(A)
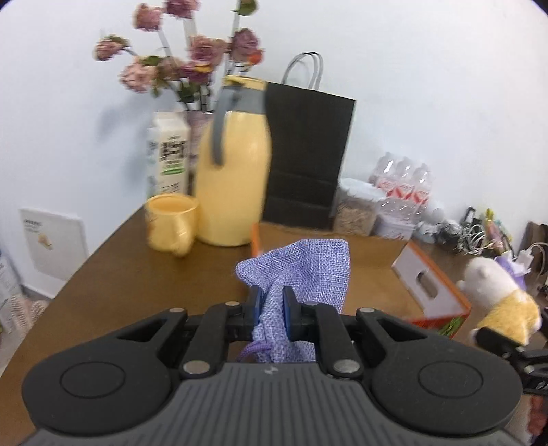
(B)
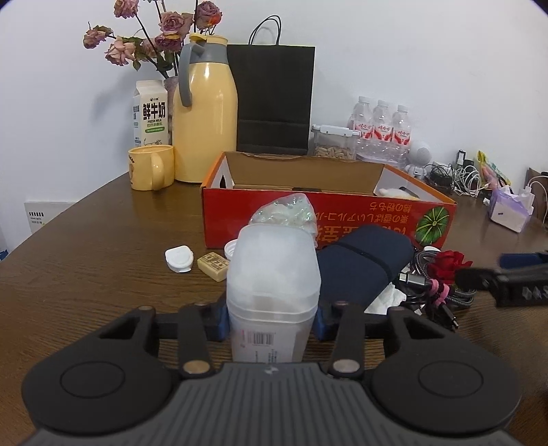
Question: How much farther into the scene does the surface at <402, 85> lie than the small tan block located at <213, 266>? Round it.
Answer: ~39cm

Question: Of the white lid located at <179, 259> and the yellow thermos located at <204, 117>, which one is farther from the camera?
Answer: the yellow thermos

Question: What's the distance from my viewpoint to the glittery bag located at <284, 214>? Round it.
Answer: ~22cm

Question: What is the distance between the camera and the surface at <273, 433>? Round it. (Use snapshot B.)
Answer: ~4cm

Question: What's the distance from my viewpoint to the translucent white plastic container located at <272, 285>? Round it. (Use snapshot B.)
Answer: ~10cm

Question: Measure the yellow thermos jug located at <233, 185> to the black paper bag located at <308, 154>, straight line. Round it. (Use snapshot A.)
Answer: ~21cm

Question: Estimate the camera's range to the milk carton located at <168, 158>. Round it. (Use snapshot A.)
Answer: ~49cm

